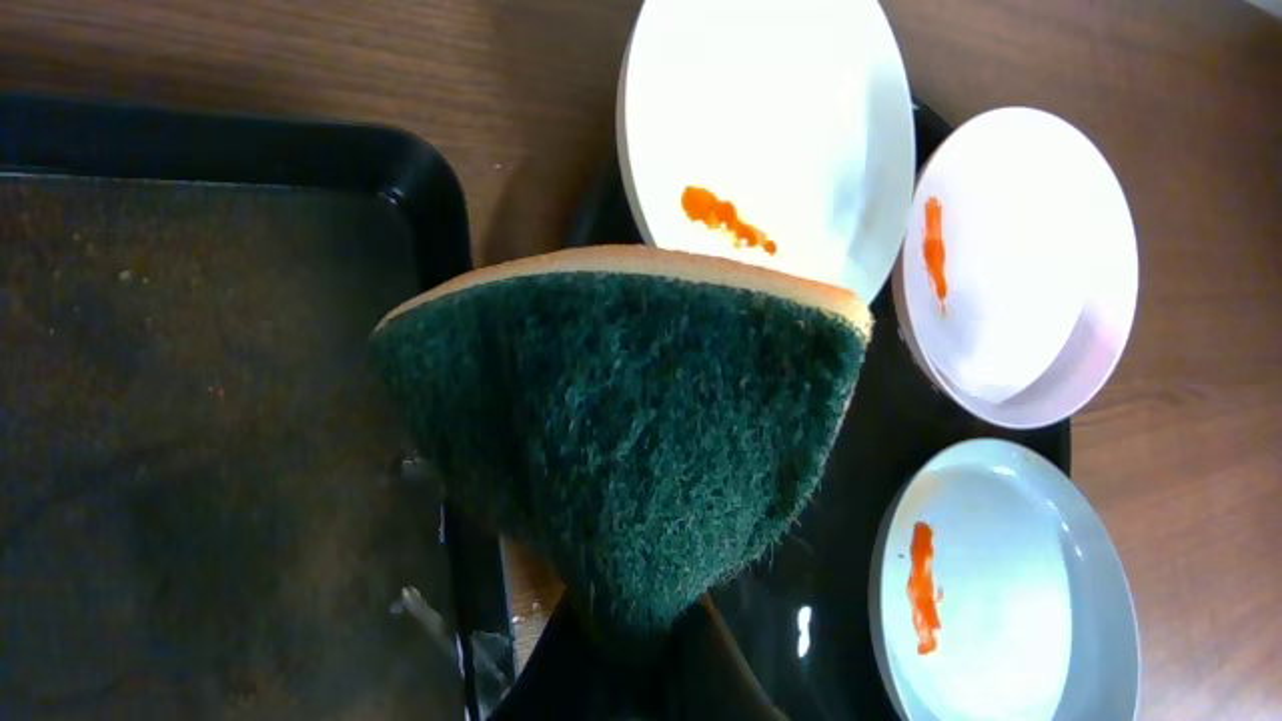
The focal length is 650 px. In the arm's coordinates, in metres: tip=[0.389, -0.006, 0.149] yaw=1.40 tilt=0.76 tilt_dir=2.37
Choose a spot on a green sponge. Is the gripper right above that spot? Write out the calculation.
Green sponge: at (621, 431)
Where the gripper would land: (428, 509)
Error right in the image ≈ -0.015 m, after correcting for the viewing angle (in raw pixels, the point is right of the landing spot)
Error up in the image ≈ 0.023 m
Image right, in the arm's axes = (cos(yaw), sin(yaw)) = (cos(1.40), sin(1.40)) = (0.170, 0.985)
Image up, in the arm's axes = (-sin(yaw), cos(yaw)) = (-0.985, 0.170)
Move = error right × image right + error up × image up = -0.015 × (0.170, 0.985) + 0.023 × (-0.985, 0.170) = (-0.025, -0.011) m
Goal = tip + move = (0.389, -0.006) + (-0.025, -0.011) = (0.364, -0.017) m
Length of the move = √((-0.025)² + (-0.011)²) = 0.027 m
Lined up (within 0.02 m)? 0.027 ≥ 0.02, so no
